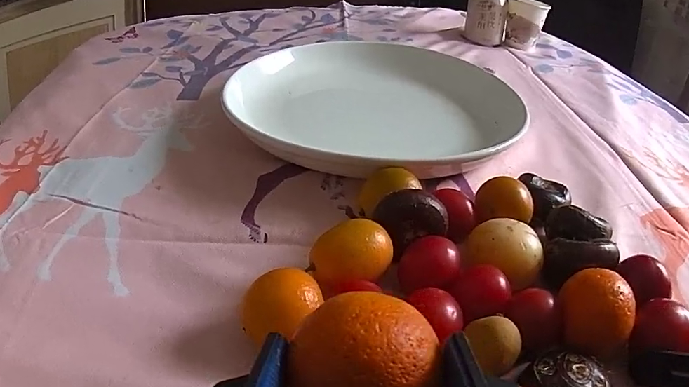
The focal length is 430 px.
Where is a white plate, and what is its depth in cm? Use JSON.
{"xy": [353, 110], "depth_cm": 37.5}
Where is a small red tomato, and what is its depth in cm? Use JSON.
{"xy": [664, 325], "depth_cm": 16.5}
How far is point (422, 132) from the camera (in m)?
0.351
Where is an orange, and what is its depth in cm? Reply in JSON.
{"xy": [364, 357], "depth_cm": 10.4}
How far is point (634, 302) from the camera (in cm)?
17.6
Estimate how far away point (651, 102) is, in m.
0.503
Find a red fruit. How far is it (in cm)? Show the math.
Position in the image: (431, 261)
Opposite edges: (398, 266), (460, 259)
Size in the image = sqrt((460 - 398)^2 + (266 - 259)^2) = 62 px
Actual size ≈ 3.1 cm
Depth = focal length * actual size / size in the image = 430 * 3.1 / 62 = 21.5 cm
